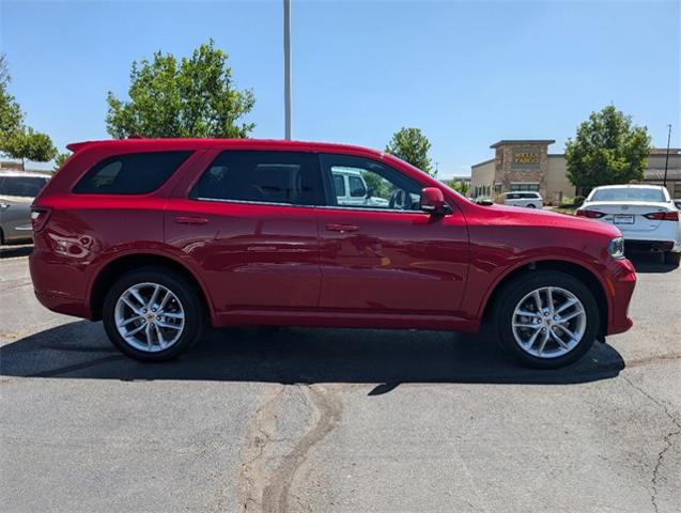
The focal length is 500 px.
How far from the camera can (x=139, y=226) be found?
4152 mm

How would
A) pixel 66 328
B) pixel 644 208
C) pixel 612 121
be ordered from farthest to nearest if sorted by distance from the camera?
pixel 612 121, pixel 644 208, pixel 66 328

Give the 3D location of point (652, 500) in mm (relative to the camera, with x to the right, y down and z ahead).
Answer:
(1535, 1201, 2477)

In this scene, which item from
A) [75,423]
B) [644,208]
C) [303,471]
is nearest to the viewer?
[303,471]

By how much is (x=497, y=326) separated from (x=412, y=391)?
98cm

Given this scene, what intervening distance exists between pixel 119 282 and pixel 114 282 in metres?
0.15

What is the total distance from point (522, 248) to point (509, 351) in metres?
0.87

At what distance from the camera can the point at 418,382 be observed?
12.8 feet

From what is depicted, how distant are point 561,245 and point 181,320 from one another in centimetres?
320

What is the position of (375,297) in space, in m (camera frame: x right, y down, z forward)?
(0.29, 0.34, 4.11)

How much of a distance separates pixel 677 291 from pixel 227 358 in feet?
21.5

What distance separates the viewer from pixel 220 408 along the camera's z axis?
346cm

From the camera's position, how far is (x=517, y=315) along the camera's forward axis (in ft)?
13.6

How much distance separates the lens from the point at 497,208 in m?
4.20

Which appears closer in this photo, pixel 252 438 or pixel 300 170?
pixel 252 438

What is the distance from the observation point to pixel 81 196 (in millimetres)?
4297

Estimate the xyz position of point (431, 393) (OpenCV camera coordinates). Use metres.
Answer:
(0.67, 1.01, 3.70)

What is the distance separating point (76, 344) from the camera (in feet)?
15.9

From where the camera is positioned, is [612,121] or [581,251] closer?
[581,251]

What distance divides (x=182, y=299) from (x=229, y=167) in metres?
1.19

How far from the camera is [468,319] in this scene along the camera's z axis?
415cm

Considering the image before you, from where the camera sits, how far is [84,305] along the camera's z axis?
433 centimetres

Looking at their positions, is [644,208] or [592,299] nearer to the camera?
[592,299]
